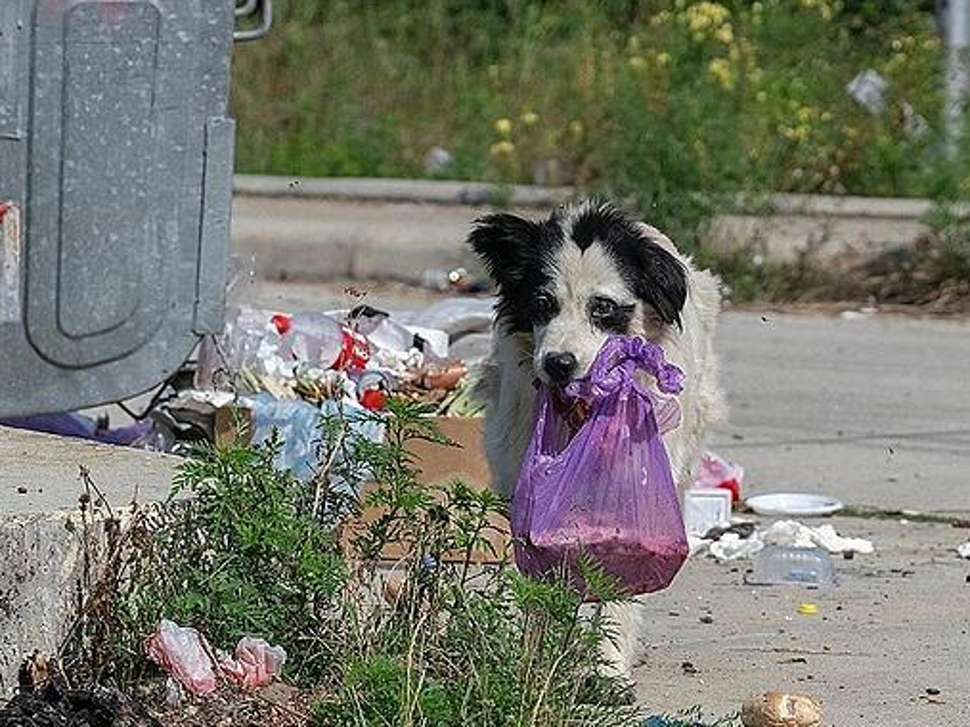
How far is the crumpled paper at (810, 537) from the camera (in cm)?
1350.8
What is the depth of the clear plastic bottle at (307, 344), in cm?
1426.6
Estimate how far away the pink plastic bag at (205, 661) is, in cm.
843.4
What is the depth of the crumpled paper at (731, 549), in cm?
1335.9
